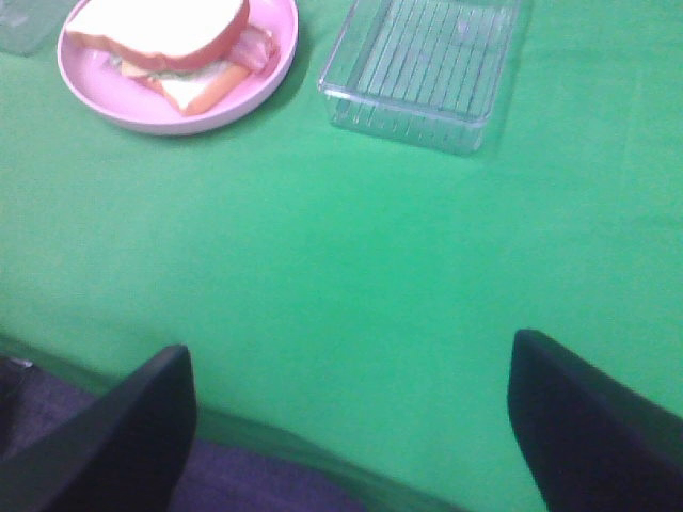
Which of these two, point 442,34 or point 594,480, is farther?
point 442,34

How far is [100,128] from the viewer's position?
0.456 metres

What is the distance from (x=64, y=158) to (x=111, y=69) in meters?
0.090

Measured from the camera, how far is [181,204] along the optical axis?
41.6 centimetres

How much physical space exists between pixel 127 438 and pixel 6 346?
0.367 m

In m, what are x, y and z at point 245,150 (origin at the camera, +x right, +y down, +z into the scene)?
(-0.078, -0.071, 0.438)

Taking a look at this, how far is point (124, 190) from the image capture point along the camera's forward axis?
425mm

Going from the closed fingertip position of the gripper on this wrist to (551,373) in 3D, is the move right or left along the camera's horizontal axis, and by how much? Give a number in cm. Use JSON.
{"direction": "right", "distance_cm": 3.8}

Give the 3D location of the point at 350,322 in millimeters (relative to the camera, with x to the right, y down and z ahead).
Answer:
(6, 59, 363)

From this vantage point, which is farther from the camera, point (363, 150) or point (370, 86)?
point (370, 86)

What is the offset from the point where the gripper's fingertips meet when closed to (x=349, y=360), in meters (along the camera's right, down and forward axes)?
(0.005, 0.050, 0.230)

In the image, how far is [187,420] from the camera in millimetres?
113

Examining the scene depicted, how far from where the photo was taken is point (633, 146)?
425 mm

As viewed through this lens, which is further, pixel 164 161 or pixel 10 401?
pixel 10 401

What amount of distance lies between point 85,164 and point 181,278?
140mm

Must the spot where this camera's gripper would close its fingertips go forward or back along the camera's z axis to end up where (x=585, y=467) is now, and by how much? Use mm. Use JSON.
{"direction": "back", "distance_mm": 33}

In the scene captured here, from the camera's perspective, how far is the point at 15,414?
116.9 cm

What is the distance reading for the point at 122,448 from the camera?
84 millimetres

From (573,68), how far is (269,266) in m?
0.314

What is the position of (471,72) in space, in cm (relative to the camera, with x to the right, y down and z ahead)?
(11.4, -14.5, 47.0)

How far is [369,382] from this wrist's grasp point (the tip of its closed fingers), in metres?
0.232

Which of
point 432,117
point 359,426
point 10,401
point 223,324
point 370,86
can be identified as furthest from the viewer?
point 10,401

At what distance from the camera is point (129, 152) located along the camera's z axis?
17.45 inches

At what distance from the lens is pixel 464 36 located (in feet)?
1.611

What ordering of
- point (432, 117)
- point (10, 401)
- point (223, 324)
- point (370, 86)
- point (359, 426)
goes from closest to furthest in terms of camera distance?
point (359, 426) < point (223, 324) < point (432, 117) < point (370, 86) < point (10, 401)

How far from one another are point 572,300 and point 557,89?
7.62 inches

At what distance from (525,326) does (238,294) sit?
19.7 centimetres
